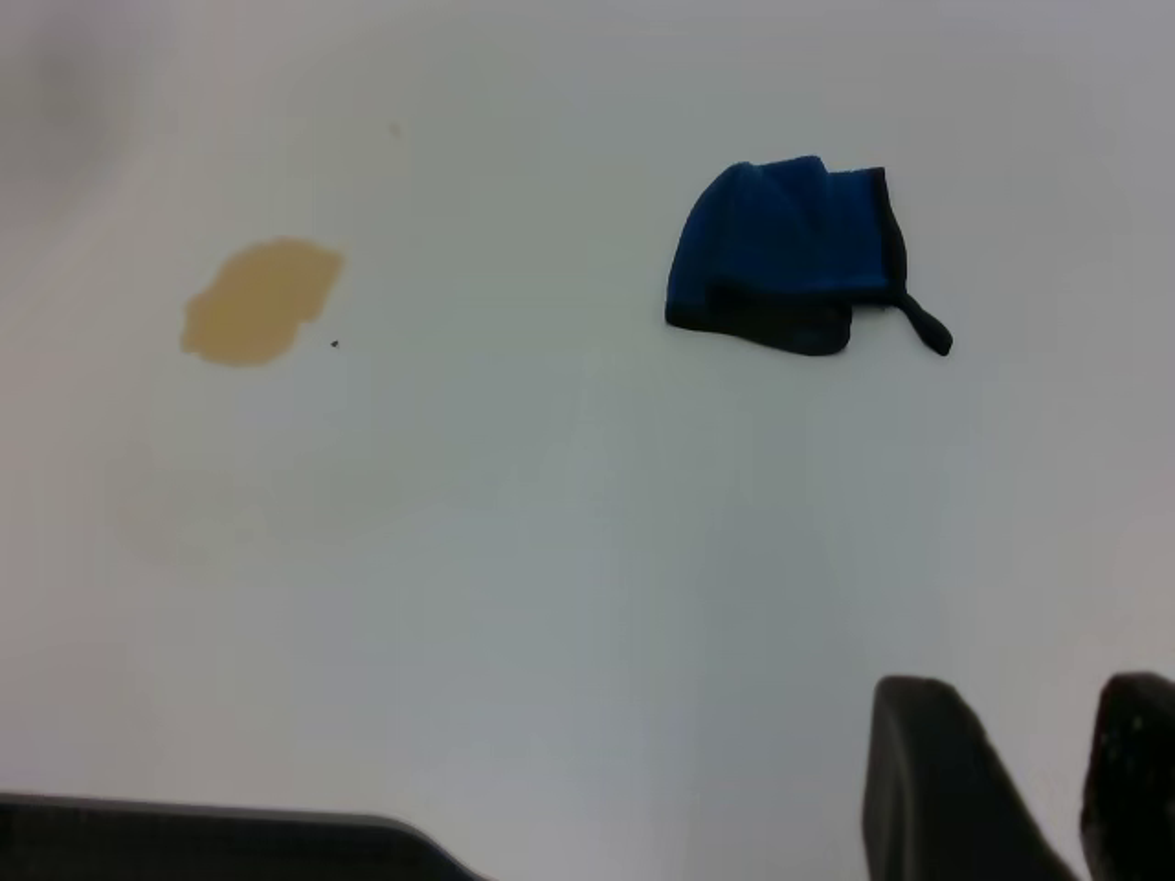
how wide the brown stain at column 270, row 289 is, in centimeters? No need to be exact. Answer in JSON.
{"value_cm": 9}
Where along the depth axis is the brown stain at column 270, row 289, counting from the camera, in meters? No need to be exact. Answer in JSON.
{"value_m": 0.63}
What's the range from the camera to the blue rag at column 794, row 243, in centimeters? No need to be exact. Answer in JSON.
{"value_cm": 61}
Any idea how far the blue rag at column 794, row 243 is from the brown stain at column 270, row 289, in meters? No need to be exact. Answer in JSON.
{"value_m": 0.29}
